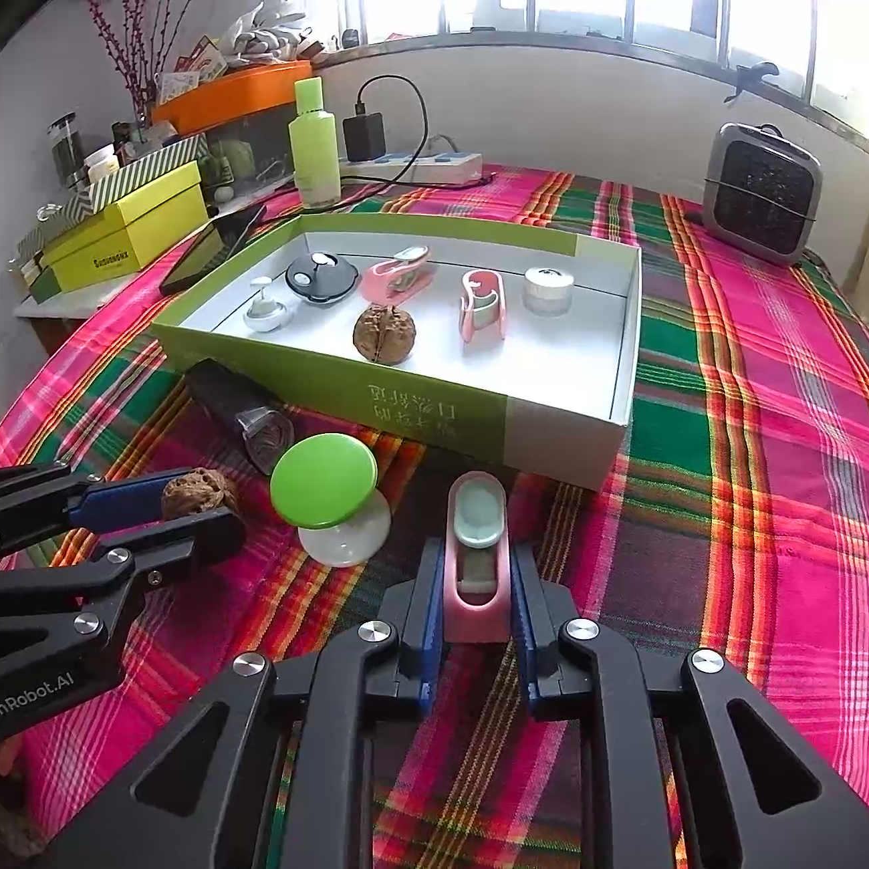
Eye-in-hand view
If a grayscale depth render shows close things white and distant things black, which would be whiter, the grey heater near (762, 185) or the pink clip near (483, 617)? the pink clip
If the image is covered over from the bottom upward, is the grey heater near (762, 185) hidden before the pink clip near (483, 617)? no
If you swept your eyes down from the top edge of the picture, which of the grey heater near (762, 185) or the pink clip near (483, 617) would you come to first? the grey heater
Would a person facing the camera see the grey heater near (762, 185) to the left of the pink clip near (483, 617)? yes
After rotating this photo by 180 degrees, is the pink clip near (483, 617) to the right or left of the grey heater near (762, 185)? right
If the goal is to get the pink-and-green plaid cloth near (769, 517) nearer the photo's vertical midline, should I tap its left or right side? right
